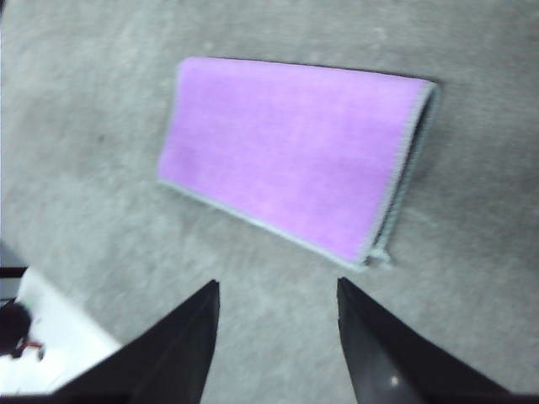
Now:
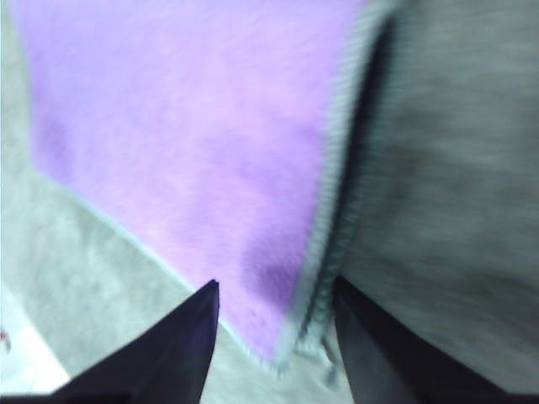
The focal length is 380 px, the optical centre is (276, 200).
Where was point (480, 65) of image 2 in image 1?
[465, 112]
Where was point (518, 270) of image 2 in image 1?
[485, 193]
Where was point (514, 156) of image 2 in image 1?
[480, 146]
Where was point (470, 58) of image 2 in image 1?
[460, 109]
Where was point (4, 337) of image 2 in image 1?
[39, 346]
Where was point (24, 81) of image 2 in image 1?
[145, 125]
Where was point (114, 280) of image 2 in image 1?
[212, 254]
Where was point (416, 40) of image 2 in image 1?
[437, 102]
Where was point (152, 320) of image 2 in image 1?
[245, 275]
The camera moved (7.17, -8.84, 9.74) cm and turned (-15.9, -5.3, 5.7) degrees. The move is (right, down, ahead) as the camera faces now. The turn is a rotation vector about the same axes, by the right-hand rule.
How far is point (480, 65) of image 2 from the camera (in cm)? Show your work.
In image 1: (465, 112)
Lens distortion: small
Without the rotation = (465, 112) rotated by (15.9, 5.3, -5.7) degrees = (521, -44)
Shift in y = -44 - 65 = -109 px
Pixels from centre = -44 - 200 = -244 px
Depth = (focal length × move down - pixels from centre × move ahead) / shift = (380 × (-8.84) - (-244) × 9.74) / (-109) = (-3359.2 - (-2376.56)) / (-109) = -982.64 / (-109) = 9.0 cm
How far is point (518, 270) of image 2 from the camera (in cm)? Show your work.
In image 1: (485, 193)
Lens distortion: small
Without the rotation = (485, 193) rotated by (15.9, 5.3, -5.7) degrees = (539, 55)
Shift in y = 55 - 270 = -215 px
Pixels from centre = 55 - 200 = -145 px
Depth = (focal length × move down - pixels from centre × move ahead) / shift = (380 × (-8.84) - (-145) × 9.74) / (-215) = (-3359.2 - (-1412.3)) / (-215) = -1946.9 / (-215) = 9.1 cm
